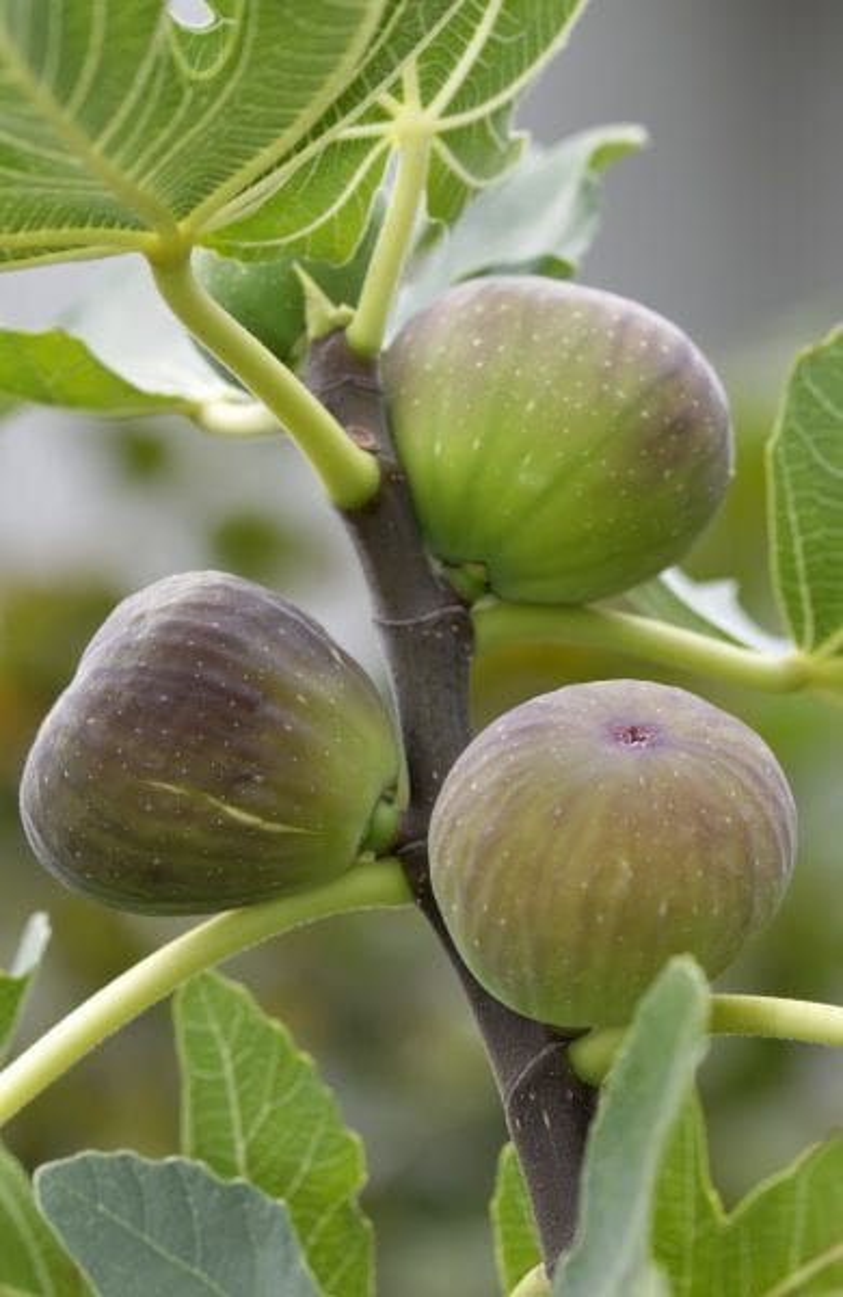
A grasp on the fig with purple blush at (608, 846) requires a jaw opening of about 5 cm.
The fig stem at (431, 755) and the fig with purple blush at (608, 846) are 5 cm apart.
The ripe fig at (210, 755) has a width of 5 cm.
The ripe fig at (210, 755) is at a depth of 43 cm.
